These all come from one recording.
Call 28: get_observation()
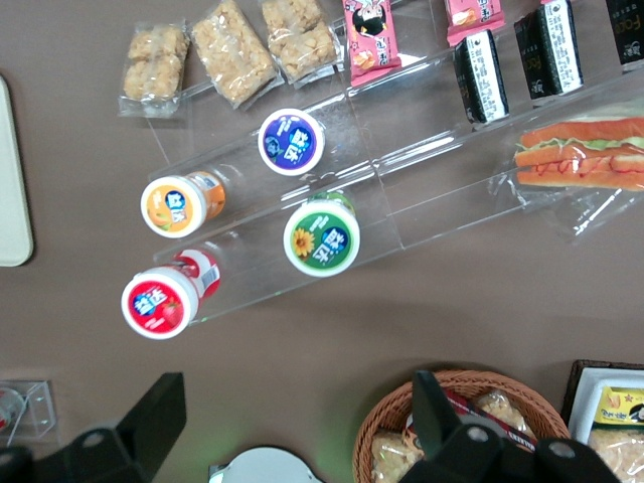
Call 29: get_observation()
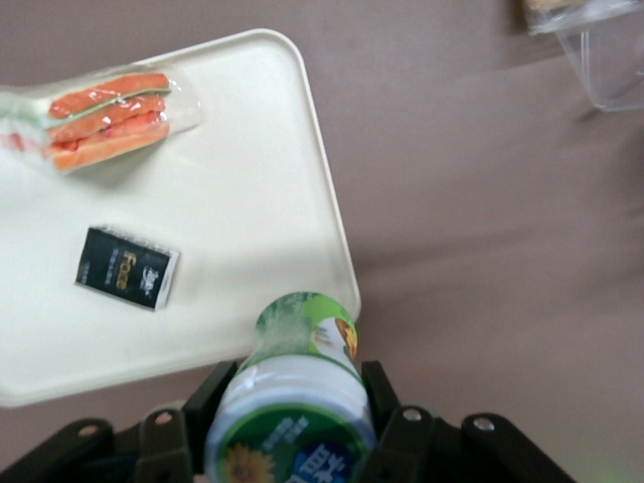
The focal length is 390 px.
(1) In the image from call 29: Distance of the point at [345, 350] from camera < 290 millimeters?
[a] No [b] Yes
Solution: [b]
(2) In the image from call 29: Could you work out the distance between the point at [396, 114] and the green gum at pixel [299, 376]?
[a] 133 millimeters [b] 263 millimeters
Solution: [b]
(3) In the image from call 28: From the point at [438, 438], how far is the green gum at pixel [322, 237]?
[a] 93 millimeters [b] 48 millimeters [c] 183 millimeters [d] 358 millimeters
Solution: [c]
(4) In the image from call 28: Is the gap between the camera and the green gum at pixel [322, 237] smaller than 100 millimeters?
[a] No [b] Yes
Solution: [a]
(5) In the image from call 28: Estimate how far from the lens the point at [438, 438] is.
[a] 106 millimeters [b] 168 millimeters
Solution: [a]
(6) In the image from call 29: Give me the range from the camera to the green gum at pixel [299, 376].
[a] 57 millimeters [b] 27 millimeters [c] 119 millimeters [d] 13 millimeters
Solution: [c]
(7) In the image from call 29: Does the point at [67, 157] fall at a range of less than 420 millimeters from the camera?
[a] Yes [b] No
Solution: [a]
